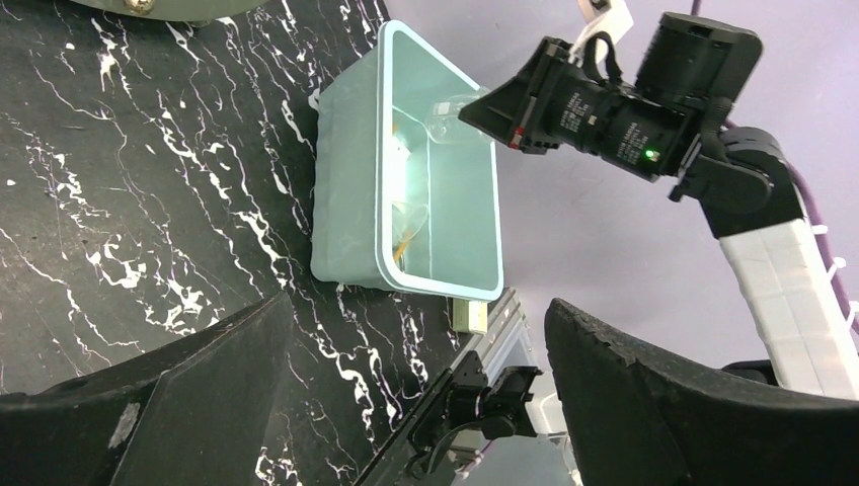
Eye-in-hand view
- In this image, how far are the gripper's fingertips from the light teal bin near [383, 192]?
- The light teal bin lies roughly 26.8 cm from the fingertips.
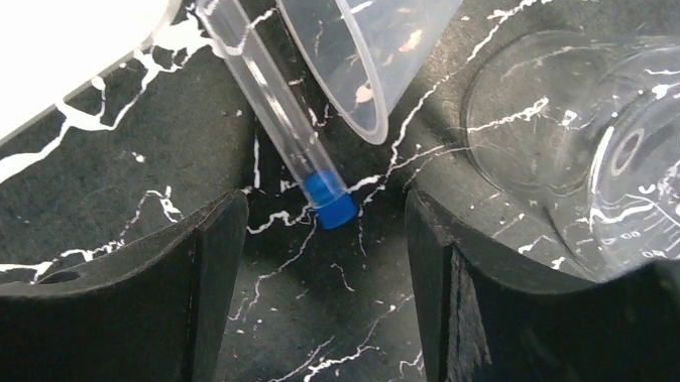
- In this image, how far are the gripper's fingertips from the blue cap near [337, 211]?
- The blue cap near [337, 211] lies roughly 0.6 cm from the fingertips.
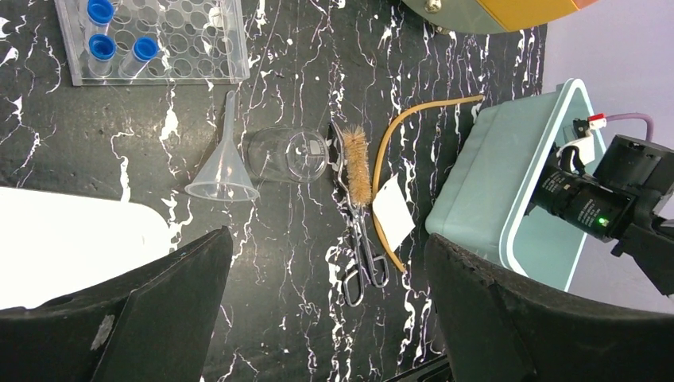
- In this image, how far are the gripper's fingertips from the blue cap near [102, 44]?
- The blue cap near [102, 44] lies roughly 18.2 cm from the fingertips.
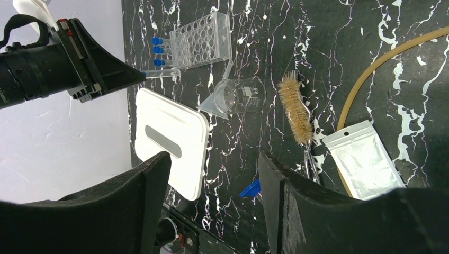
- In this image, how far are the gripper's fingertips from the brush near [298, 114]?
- The brush near [298, 114] lies roughly 19.1 cm from the fingertips.
